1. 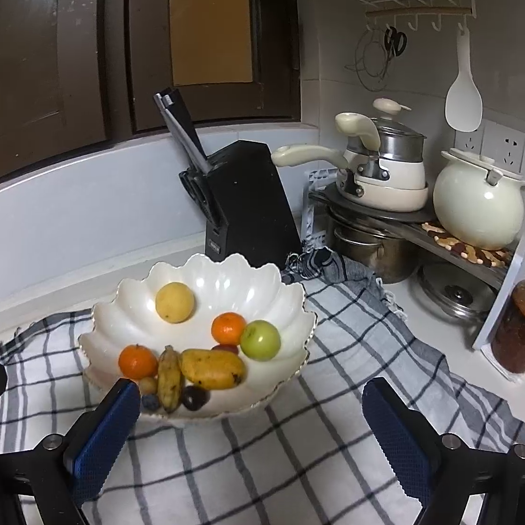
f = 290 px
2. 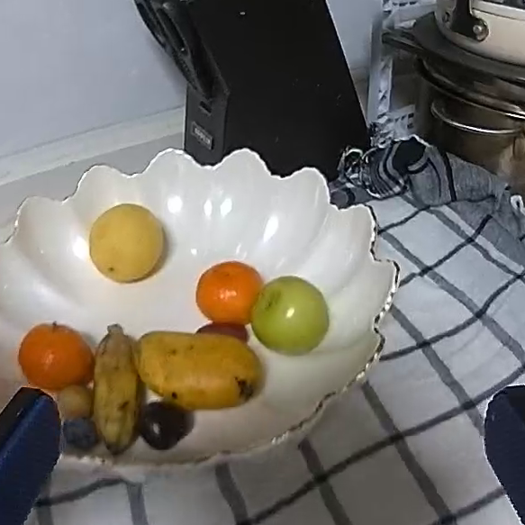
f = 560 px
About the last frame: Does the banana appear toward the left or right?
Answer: left
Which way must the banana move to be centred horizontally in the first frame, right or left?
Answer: right
